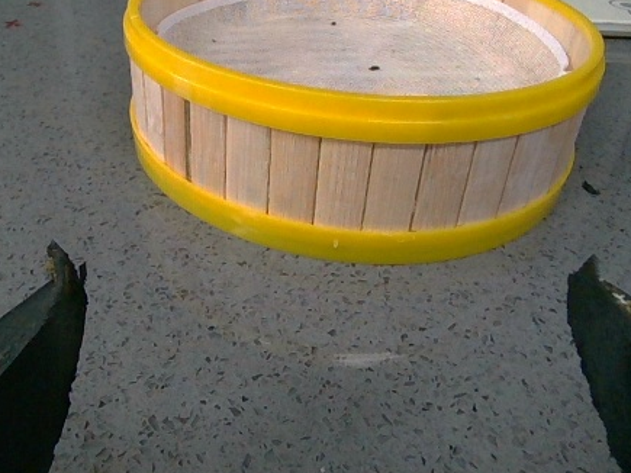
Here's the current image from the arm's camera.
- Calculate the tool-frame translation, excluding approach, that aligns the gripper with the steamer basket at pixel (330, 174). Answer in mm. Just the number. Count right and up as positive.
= (12, -32)
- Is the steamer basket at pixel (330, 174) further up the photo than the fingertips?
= yes
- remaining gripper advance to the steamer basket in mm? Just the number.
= 95
